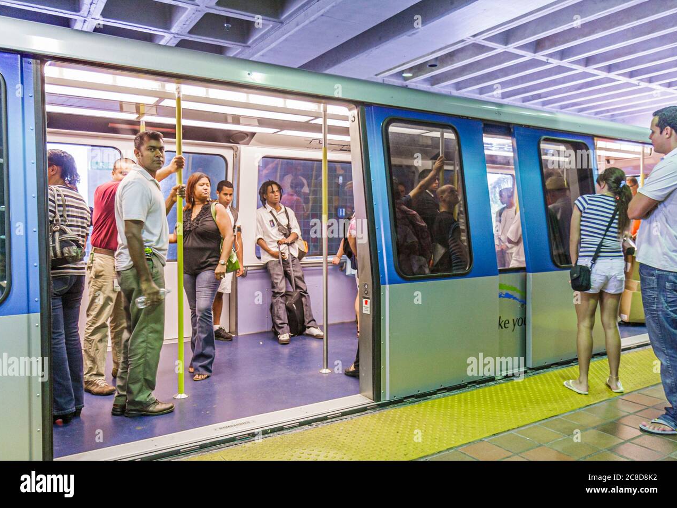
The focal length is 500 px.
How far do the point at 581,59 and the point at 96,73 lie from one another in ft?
25.6

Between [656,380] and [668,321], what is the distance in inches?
56.8

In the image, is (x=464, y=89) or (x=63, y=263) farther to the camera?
(x=464, y=89)

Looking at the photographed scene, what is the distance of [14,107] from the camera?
265 centimetres

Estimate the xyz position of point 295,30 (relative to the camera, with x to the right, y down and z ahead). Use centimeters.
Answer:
(-54, -280, 627)

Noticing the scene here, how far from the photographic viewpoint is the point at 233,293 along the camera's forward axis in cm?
662

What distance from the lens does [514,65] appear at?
890 centimetres

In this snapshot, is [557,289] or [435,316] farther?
[557,289]

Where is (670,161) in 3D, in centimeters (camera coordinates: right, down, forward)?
(229, -64, 346)

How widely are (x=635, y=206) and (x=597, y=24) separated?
4.46m

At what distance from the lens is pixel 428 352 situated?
410cm

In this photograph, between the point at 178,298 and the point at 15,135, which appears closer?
the point at 15,135

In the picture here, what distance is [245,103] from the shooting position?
4.76m

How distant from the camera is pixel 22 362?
2.64 meters

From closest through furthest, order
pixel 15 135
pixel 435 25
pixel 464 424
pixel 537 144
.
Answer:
1. pixel 15 135
2. pixel 464 424
3. pixel 537 144
4. pixel 435 25

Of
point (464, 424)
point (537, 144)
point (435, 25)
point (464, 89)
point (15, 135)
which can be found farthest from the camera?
point (464, 89)

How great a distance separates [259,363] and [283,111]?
261cm

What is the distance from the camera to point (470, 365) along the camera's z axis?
4386mm

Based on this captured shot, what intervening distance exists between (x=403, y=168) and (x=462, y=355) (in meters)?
1.67

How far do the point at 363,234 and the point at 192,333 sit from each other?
7.55 ft

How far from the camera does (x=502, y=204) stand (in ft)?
16.1

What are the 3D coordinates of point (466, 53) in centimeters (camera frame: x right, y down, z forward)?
(207, -323, 807)

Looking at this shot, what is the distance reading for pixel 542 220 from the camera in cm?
495
